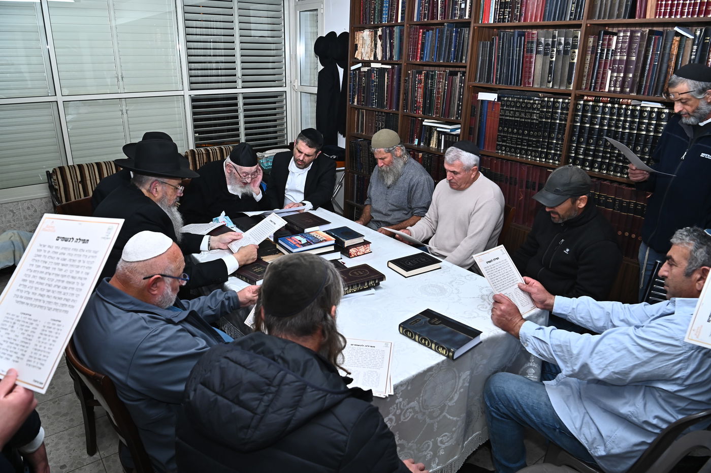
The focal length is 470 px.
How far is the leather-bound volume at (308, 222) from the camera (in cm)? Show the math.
Edges: (288, 229), (327, 220)
Physical size ≈ 24.1 cm
Size in pixels = √((327 - 288)² + (229 - 220)²) = 40 px
Depth = focal length × physical size / size in pixels = 470 × 24.1 / 40 = 283.2 cm
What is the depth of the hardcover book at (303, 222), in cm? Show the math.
Edges: (288, 229), (327, 220)
Physical size ≈ 24.3 cm
Size in pixels = √((327 - 288)² + (229 - 220)²) = 40 px
Depth = focal length × physical size / size in pixels = 470 × 24.3 / 40 = 285.5 cm
